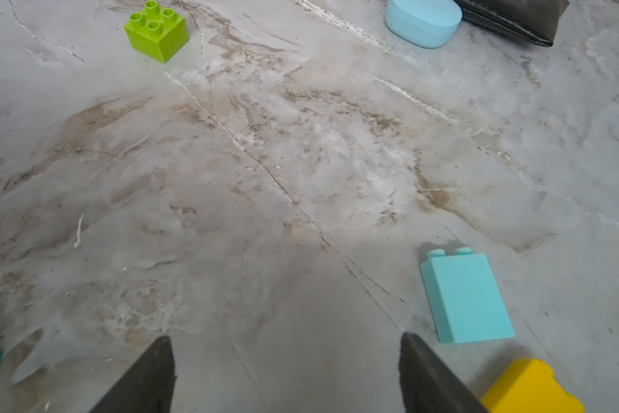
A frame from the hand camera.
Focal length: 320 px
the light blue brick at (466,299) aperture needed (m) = 0.036
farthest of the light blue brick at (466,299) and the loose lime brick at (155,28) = loose lime brick
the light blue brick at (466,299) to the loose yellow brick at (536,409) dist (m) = 0.048
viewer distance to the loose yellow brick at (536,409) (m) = 0.141
